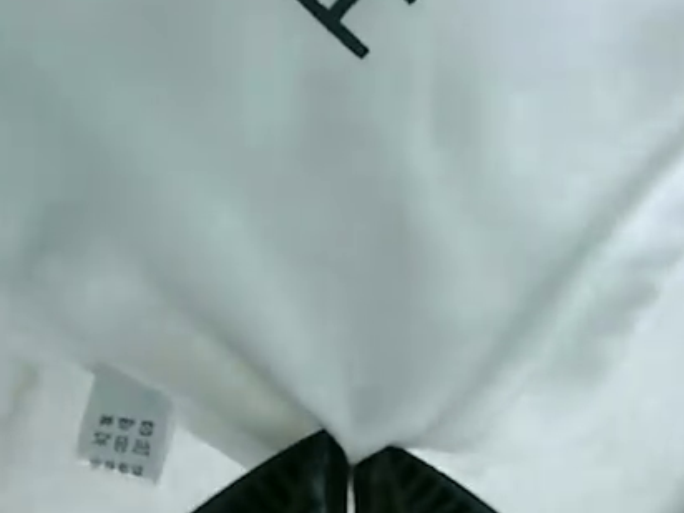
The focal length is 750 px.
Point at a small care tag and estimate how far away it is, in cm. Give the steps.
Position in the image: (127, 425)
Opposite edges: (84, 413), (170, 434)
Span in the image = sqrt((170 - 84)**2 + (434 - 413)**2) = 89 px
Physical span ~ 2.0 cm
Distance from the camera = focal length * physical span / span in the image = 750 * 2.0 / 89 = 16.9 cm
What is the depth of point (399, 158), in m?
0.157
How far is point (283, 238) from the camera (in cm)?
15.8
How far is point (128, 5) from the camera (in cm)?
14.6
